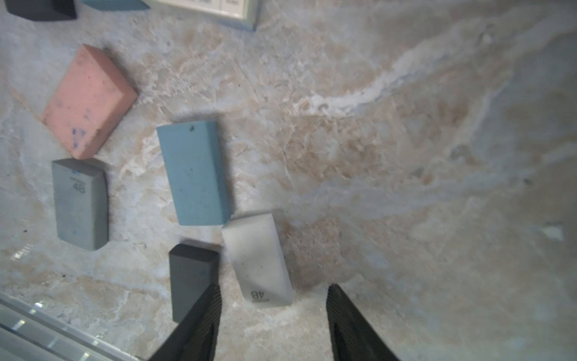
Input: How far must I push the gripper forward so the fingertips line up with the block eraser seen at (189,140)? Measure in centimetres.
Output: 2.1 cm
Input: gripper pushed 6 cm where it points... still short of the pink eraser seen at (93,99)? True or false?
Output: false
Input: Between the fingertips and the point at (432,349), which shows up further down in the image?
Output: the point at (432,349)
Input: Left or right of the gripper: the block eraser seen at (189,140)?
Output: left
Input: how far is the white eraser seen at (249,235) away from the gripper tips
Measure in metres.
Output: 0.030 m
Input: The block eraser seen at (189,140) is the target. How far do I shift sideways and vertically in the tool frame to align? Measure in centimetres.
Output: 3.7 cm left / 6.3 cm up
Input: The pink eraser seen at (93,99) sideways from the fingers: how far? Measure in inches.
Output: 3.2 in left
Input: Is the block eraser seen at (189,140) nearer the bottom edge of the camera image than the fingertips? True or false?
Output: false
